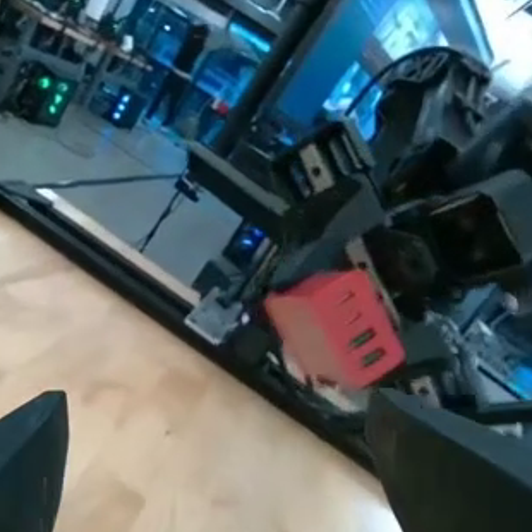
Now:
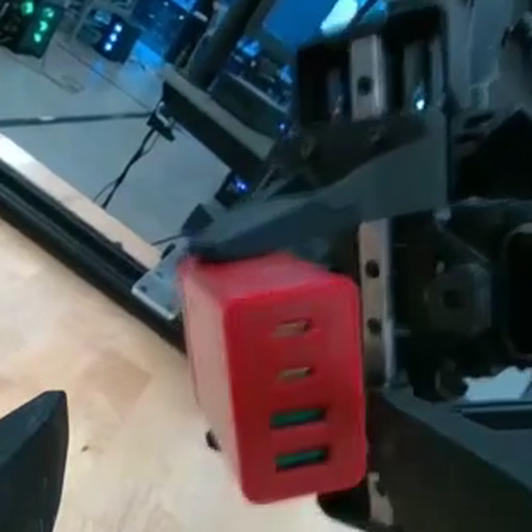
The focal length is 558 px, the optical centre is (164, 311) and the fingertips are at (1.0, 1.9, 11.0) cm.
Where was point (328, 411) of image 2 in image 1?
[376, 333]
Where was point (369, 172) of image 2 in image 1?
[341, 216]
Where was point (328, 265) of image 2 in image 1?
[339, 270]
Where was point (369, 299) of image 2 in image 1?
[369, 281]
